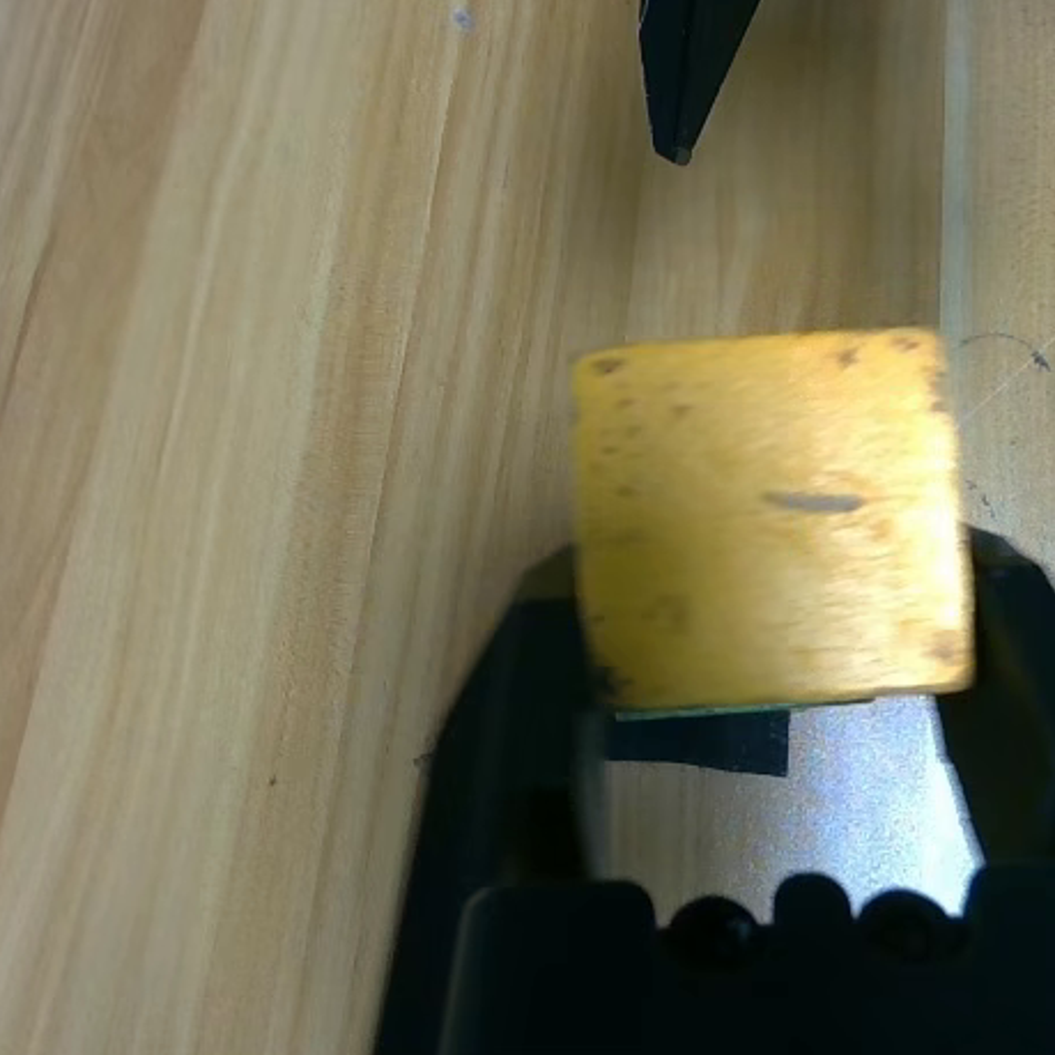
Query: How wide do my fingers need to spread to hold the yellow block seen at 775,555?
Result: It's about 4.3 cm across.
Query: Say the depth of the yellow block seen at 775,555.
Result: Close to 10.3 cm.
